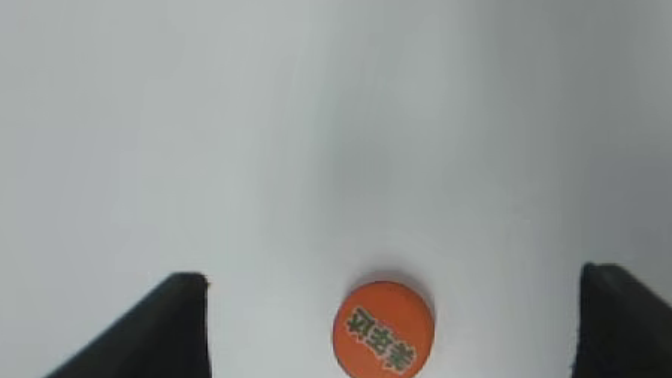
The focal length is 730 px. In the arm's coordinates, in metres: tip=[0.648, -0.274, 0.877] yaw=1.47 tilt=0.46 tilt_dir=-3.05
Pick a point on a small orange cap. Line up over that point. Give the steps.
Small orange cap: at (384, 330)
Where the gripper would land: (419, 267)
Gap right in the image: about -0.009 m
Gap up in the image: about -0.015 m
Image right, in the arm's axes = (cos(yaw), sin(yaw)) = (cos(1.47), sin(1.47)) = (0.101, 0.995)
Image up, in the arm's axes = (-sin(yaw), cos(yaw)) = (-0.995, 0.101)
Move = gap right * image right + gap up * image up = -0.009 * (0.101, 0.995) + (-0.015) * (-0.995, 0.101) = (0.014, -0.010) m
New position = tip + move = (0.648, -0.274) + (0.014, -0.010) = (0.662, -0.284) m
Length of the move = sqrt(0.014^2 + (-0.010)^2) = 0.017 m
Lined up before the move (within 0.02 m)? 0.017 < 0.02, so yes
